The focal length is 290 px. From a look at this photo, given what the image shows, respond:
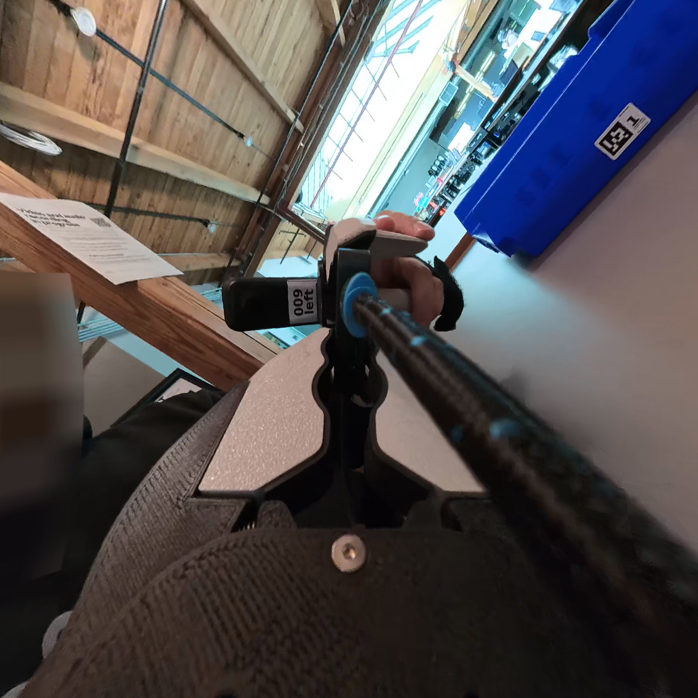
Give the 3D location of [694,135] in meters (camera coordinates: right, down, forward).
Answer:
(0.293, -0.181, 0.248)

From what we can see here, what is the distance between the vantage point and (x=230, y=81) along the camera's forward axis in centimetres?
322.8

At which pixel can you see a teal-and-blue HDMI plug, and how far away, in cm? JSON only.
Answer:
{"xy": [355, 302], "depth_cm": 10.4}

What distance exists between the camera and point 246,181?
4584 mm

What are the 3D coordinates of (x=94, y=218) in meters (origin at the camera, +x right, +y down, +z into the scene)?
(-0.883, -0.452, 1.017)

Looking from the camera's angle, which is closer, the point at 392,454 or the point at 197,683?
the point at 197,683

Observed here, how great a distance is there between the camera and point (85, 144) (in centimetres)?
212.0

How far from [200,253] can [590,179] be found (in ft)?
17.21

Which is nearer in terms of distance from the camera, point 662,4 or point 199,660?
point 199,660

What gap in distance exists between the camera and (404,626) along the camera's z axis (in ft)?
0.14

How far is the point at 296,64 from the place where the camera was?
158.73 inches

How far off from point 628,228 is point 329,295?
26.2cm

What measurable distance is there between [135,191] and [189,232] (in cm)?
113.4

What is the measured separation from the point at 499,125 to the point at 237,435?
15.090 ft

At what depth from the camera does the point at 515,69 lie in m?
3.51

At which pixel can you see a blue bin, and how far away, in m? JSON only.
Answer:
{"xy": [566, 151], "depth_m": 0.314}

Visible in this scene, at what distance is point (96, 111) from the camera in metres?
2.32

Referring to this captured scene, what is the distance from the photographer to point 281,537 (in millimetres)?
52

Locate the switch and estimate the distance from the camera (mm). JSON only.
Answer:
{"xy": [347, 415], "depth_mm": 161}
